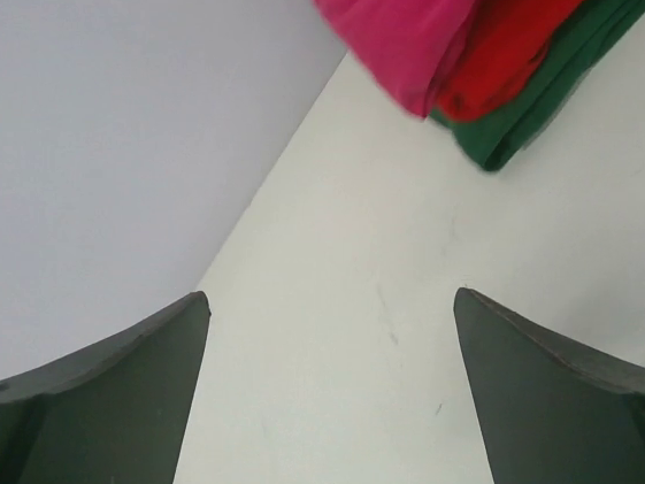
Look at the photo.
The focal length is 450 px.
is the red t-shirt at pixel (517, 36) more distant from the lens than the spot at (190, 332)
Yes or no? Yes.
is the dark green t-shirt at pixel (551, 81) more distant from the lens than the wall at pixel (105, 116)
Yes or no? No.
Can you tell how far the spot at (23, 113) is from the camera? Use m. 0.434
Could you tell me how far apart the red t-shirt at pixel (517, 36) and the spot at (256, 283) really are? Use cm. 42.5
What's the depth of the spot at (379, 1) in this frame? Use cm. 30.9
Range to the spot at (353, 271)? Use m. 0.468
